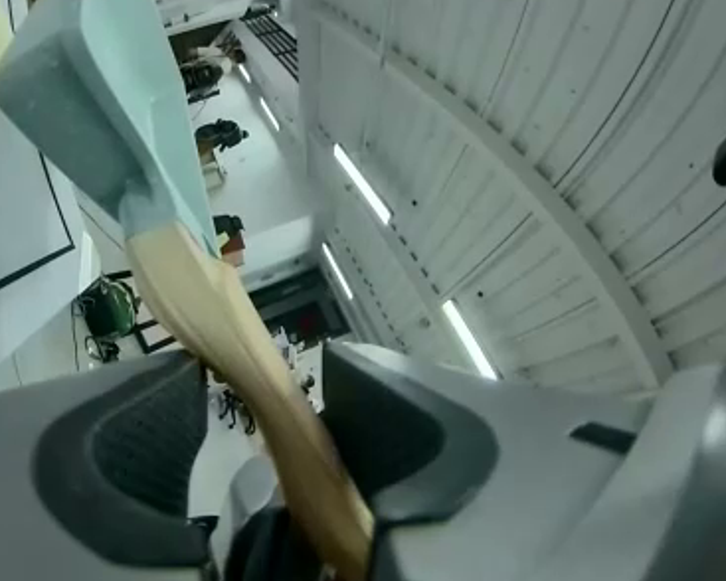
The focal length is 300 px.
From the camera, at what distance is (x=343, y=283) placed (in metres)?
5.212

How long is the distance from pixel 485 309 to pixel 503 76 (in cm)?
206.2

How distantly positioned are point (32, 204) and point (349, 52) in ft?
11.921

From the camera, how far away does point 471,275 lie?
9.778 feet

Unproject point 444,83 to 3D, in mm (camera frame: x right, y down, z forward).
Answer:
(753, -1569, 2090)

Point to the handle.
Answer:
[232, 336]

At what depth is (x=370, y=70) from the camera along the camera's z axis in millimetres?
2626

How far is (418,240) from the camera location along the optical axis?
139.25 inches

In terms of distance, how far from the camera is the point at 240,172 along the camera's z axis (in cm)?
452.6

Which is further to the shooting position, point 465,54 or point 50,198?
point 465,54

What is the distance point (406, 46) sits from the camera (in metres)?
2.129

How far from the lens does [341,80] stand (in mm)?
3147

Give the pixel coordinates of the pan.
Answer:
(91,97)

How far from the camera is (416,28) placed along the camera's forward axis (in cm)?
193.0

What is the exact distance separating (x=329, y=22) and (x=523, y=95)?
90.58 inches

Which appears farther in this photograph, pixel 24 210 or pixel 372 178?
pixel 372 178

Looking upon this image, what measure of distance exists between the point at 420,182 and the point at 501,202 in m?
0.974

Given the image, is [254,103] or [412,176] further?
[254,103]

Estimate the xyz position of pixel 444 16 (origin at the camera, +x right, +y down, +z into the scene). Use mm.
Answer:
(763, -1900, 1682)
